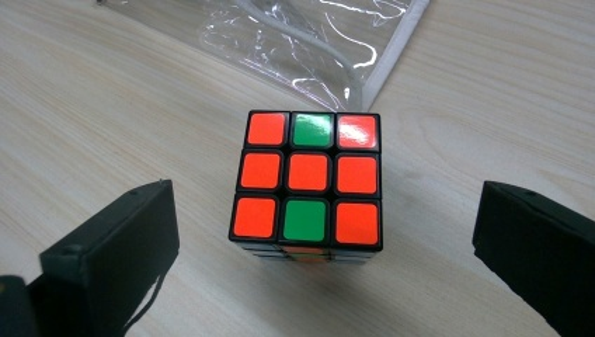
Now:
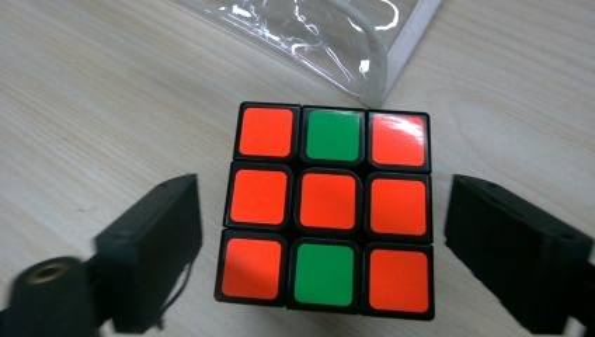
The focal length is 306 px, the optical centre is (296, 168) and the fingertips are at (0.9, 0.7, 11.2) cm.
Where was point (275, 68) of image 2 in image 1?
[279, 96]
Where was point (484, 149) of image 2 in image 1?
[446, 153]
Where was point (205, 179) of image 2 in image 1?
[222, 180]
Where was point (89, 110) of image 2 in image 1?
[135, 131]
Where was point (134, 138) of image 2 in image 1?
[168, 151]
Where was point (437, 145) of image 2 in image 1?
[406, 150]
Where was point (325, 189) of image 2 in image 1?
[306, 164]
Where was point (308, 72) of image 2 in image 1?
[304, 99]
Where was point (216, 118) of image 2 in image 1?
[232, 135]
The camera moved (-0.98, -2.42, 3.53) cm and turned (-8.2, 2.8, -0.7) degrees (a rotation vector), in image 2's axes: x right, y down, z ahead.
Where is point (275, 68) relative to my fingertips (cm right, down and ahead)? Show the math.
In image 1: (279, 96)
Lens distortion: small
Corrected for the turn = (279, 96) rotated by (8.2, -2.8, 0.7) degrees = (264, 47)
Disparity in y = 47 - 68 = -21 px
Pixels from centre = 47 - 168 = -121 px
Depth = (focal length * move down - pixels from centre * move ahead) / disparity = (306 * (-2.42) - (-121) * 3.53) / (-21) = (-740.52 - (-427.13)) / (-21) = -313.39 / (-21) = 14.9 cm
Right of the camera = (x - centre x) * depth / focal length = (275 - 296) * 14.9 / 306 = -1.0 cm
Down from the camera = (y - centre y) * depth / focal length = (68 - 168) * 14.9 / 306 = -4.9 cm
Offset = (right, down, depth) - fingertips = (-1.0, -4.9, 14.9) - (0.9, 0.7, 11.2) = (-1.9, -5.6, 3.7) cm
Would closing now pinch that exact spot? no
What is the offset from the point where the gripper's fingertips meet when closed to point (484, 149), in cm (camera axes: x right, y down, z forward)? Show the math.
In image 1: (446, 153)
Lens distortion: small
Corrected for the turn = (446, 153) rotated by (8.2, -2.8, 0.7) degrees = (431, 111)
Disparity in x = 431 - 484 = -53 px
Pixels from centre = 431 - 296 = 135 px
Depth = (focal length * move right - pixels from centre * move ahead) / disparity = (306 * (-0.98) - 135 * 3.53) / (-53) = (-299.88 - 476.55) / (-53) = -776.43 / (-53) = 14.6 cm
Right of the camera = (x - centre x) * depth / focal length = (484 - 296) * 14.6 / 306 = 9.0 cm
Down from the camera = (y - centre y) * depth / focal length = (149 - 168) * 14.6 / 306 = -0.9 cm
Offset = (right, down, depth) - fingertips = (9.0, -0.9, 14.6) - (0.9, 0.7, 11.2) = (8.1, -1.6, 3.4) cm
Would closing now pinch that exact spot? no
